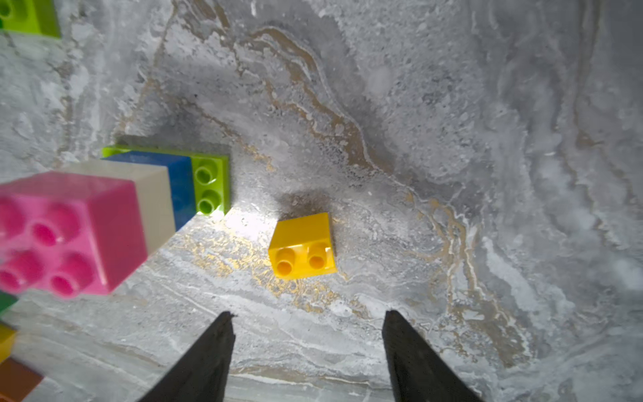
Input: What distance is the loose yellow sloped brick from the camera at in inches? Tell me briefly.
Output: The loose yellow sloped brick sits about 4.4 inches away.
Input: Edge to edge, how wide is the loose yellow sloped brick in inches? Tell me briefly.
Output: My estimate is 1.3 inches.
